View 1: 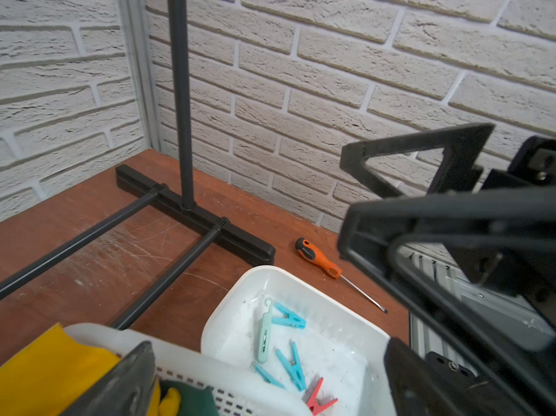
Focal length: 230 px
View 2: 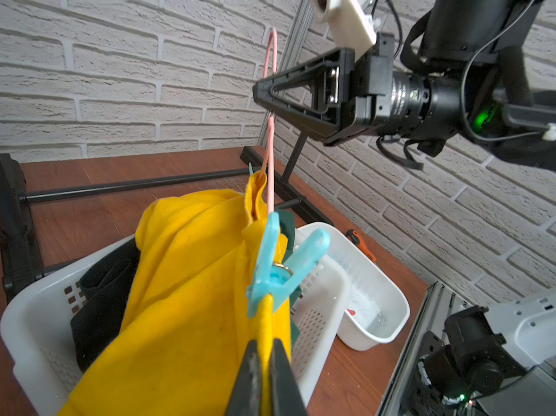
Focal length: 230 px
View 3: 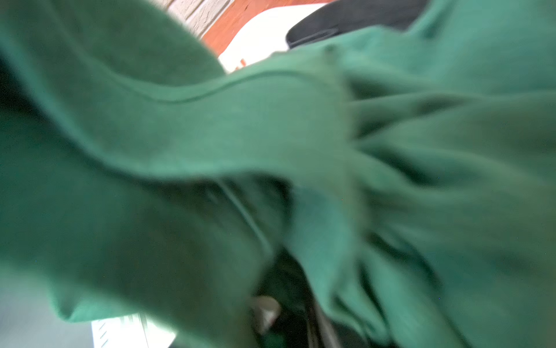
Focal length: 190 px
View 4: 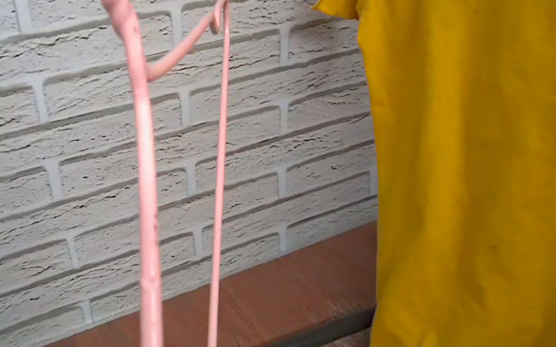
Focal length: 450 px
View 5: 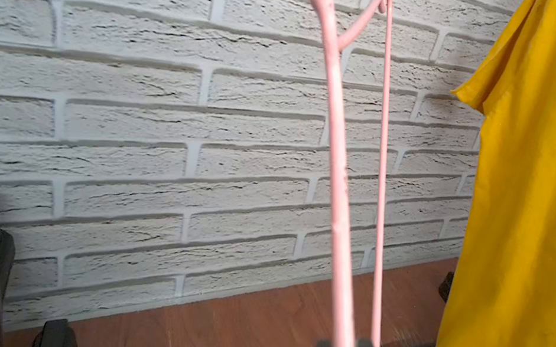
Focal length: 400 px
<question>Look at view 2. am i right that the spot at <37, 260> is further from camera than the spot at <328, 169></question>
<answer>No.</answer>
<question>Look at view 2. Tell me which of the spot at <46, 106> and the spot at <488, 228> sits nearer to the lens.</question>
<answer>The spot at <46, 106>.</answer>
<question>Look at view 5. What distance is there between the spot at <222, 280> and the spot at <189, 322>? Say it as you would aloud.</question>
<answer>Eight centimetres.</answer>
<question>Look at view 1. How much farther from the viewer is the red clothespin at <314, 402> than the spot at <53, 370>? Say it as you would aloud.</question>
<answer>Eleven centimetres.</answer>
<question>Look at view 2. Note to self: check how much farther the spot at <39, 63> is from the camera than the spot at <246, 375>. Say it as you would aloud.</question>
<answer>Thirty-four centimetres.</answer>
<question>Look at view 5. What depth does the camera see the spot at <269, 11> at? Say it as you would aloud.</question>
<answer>Forty-four centimetres.</answer>
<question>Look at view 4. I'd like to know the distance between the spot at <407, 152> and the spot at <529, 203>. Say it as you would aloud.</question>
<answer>Eleven centimetres.</answer>
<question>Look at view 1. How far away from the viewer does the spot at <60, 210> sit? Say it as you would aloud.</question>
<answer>Forty-four centimetres.</answer>
